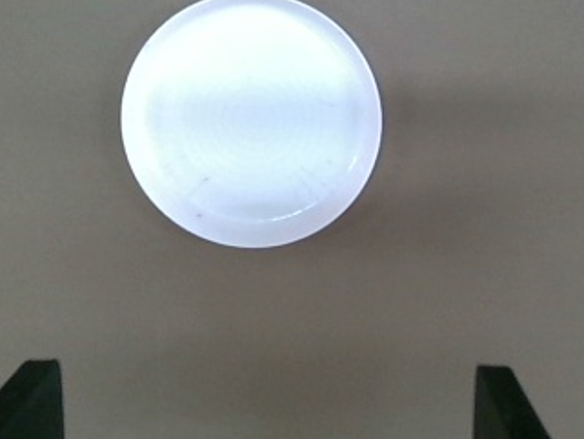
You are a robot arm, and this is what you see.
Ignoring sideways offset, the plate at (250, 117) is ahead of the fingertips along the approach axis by 35.2 centimeters.
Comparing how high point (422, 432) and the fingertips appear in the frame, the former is lower.
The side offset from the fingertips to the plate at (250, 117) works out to 3.7 centimeters to the left.
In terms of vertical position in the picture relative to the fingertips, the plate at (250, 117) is further up.
